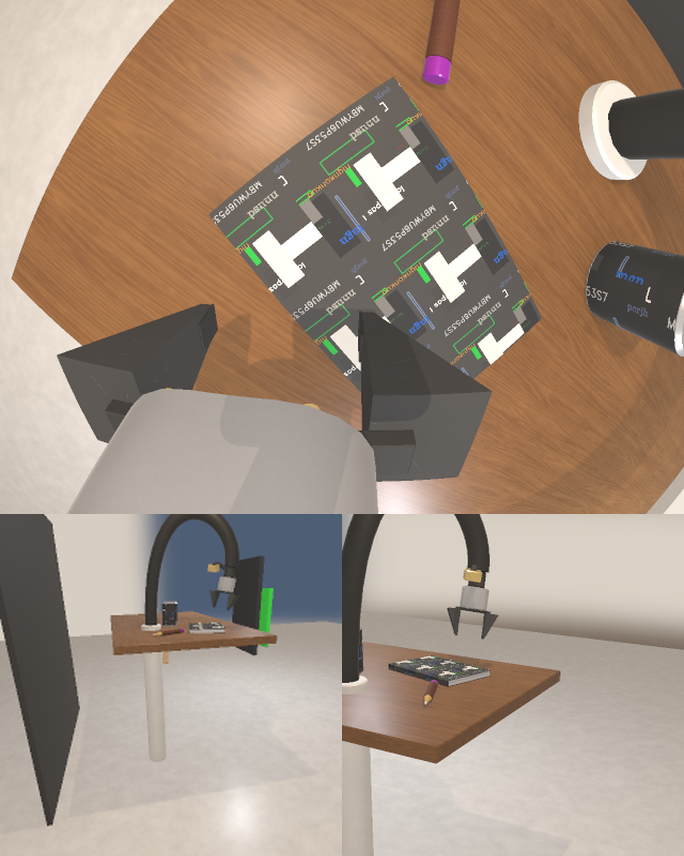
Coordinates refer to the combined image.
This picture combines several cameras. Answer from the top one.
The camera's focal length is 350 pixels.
1. What's the sideways correction so the jaws line up with the can? [mm]
Right by 247 millimeters
2. Say the depth of the can. [mm]
199 millimeters
